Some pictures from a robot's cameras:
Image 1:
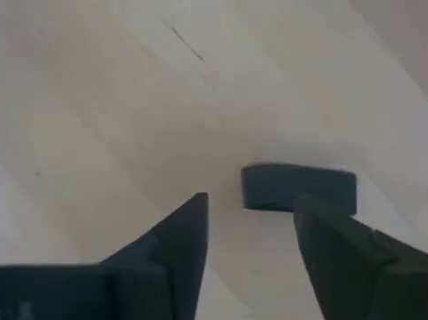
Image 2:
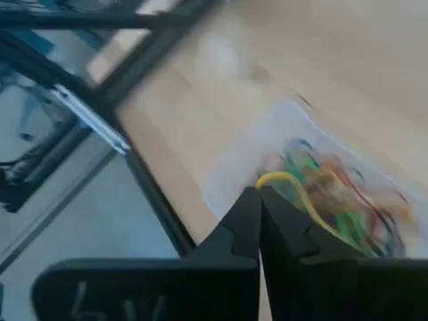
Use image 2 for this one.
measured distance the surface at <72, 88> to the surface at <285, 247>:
0.511 m
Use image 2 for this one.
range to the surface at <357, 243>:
0.286 m
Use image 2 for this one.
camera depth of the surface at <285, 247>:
0.067 m
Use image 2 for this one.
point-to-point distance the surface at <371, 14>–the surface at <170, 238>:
0.408 m
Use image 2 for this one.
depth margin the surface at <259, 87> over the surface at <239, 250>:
0.362 m
